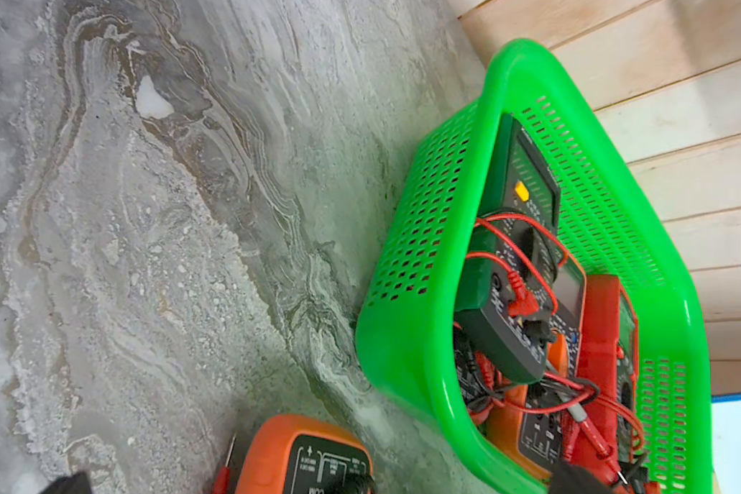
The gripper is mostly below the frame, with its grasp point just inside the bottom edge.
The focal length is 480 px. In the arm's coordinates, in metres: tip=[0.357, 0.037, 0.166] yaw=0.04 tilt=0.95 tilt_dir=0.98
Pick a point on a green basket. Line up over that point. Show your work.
Green basket: at (613, 234)
Spot straight below the gripper: (95, 412)
Error right in the image ≈ 0.395 m
Error up in the image ≈ 0.112 m
Image right, in the arm's axes = (cos(yaw), sin(yaw)) = (cos(0.04), sin(0.04)) = (0.999, 0.040)
Image up, in the arm's axes = (-sin(yaw), cos(yaw)) = (-0.040, 0.999)
Move = error right × image right + error up × image up = 0.395 × (0.999, 0.040) + 0.112 × (-0.040, 0.999) = (0.390, 0.128) m
Goal = tip + move = (0.357, 0.037) + (0.390, 0.128) = (0.747, 0.165) m
Length of the move = √(0.390² + 0.128²) = 0.410 m
Lined up to begin with (within 0.02 m)? 0.410 ≥ 0.02, so no
